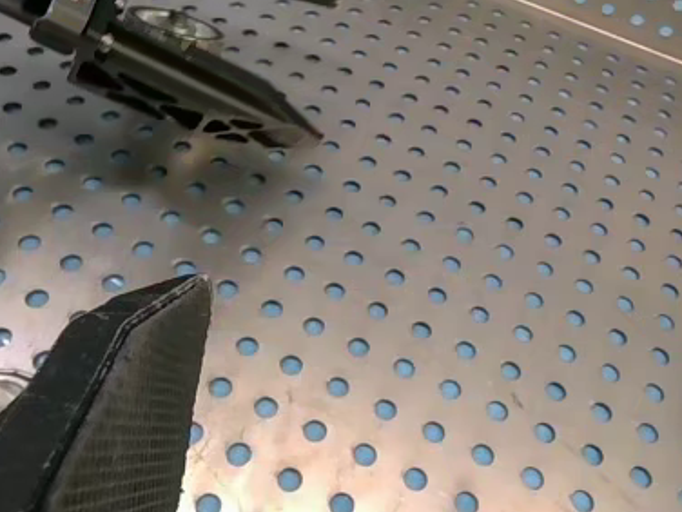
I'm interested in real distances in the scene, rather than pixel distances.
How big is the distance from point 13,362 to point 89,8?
9.8cm

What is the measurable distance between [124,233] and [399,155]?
0.347ft

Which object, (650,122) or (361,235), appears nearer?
(361,235)

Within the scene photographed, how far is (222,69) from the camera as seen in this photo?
0.218 m

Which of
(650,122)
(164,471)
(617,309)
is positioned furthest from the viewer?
(650,122)

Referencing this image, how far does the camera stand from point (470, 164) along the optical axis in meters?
0.276

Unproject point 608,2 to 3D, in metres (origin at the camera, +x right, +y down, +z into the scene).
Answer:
(0.135, -0.128, 0.346)

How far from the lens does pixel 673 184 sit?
28.8 centimetres

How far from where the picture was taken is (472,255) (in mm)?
247

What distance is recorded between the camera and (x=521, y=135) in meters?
0.292

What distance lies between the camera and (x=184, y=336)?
0.307ft

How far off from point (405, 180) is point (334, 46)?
0.267 feet

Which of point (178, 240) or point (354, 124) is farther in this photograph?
point (354, 124)

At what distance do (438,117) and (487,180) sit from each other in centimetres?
3.6

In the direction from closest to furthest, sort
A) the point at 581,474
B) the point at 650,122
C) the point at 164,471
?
the point at 164,471 → the point at 581,474 → the point at 650,122

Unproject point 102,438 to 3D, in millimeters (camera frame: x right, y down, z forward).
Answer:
(-22, 17, 68)

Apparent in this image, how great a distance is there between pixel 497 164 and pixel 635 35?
0.444 feet

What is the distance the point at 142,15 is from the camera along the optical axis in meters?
0.214

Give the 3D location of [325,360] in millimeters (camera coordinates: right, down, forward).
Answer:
(-4, 31, 213)

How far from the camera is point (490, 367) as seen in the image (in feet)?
0.721

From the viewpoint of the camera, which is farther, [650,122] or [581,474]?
[650,122]

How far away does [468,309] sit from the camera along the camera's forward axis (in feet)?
0.762
